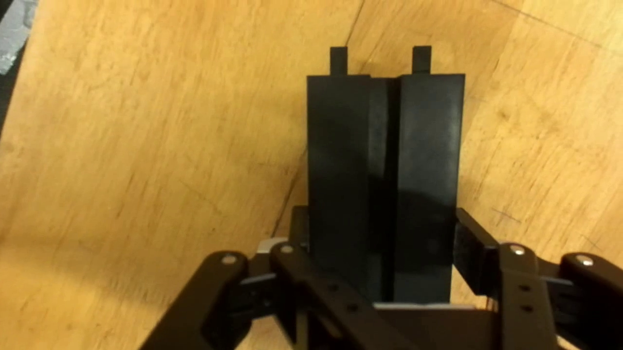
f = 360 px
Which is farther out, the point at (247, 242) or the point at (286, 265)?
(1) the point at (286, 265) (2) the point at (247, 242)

(2)

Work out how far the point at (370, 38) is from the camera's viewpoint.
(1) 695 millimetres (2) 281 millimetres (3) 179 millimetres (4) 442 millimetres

(3)

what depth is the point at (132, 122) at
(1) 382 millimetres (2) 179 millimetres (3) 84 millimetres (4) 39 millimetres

(2)

